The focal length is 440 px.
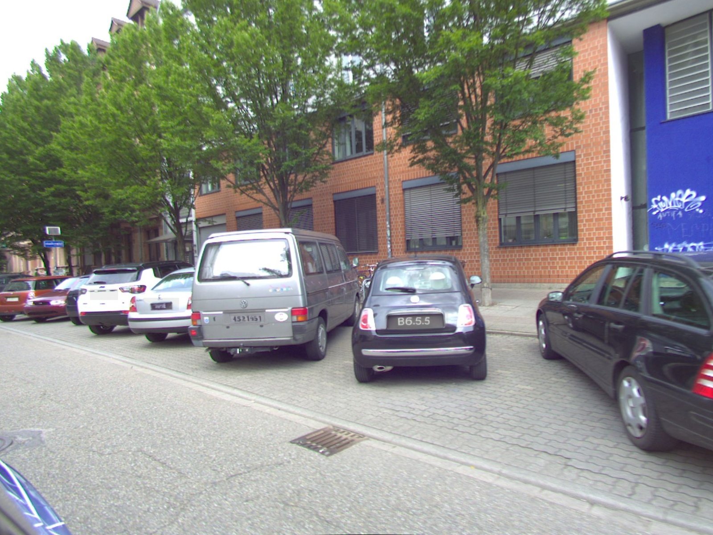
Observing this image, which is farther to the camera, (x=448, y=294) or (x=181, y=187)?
(x=181, y=187)

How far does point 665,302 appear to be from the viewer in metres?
3.19

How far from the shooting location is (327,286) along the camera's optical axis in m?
7.12

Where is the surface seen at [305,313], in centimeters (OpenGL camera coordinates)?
(-68, -61, -603)

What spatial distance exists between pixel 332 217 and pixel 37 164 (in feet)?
51.3

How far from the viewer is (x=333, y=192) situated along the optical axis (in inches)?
727

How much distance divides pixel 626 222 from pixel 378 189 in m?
8.34

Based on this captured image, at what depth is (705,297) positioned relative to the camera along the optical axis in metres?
2.65

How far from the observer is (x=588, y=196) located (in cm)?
1197

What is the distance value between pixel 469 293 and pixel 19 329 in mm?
14165

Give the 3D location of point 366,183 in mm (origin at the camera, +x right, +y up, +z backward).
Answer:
(384, 3201, -17285)

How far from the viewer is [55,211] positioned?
27.2 meters

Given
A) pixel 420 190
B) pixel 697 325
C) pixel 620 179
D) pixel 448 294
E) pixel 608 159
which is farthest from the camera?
pixel 420 190

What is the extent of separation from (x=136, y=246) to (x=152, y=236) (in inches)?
86.9

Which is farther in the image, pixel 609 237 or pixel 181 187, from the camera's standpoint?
pixel 181 187

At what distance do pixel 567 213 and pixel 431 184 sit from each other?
182 inches

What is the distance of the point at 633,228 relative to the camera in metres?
13.6

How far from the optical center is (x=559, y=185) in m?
12.5

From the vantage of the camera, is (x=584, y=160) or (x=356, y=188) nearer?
(x=584, y=160)

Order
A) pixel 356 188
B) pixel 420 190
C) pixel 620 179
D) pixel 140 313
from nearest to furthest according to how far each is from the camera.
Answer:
pixel 140 313, pixel 620 179, pixel 420 190, pixel 356 188

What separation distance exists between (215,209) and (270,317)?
2000 centimetres

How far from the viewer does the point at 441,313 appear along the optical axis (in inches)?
195

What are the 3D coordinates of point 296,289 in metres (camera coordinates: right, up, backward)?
(-0.81, -0.29, -6.02)
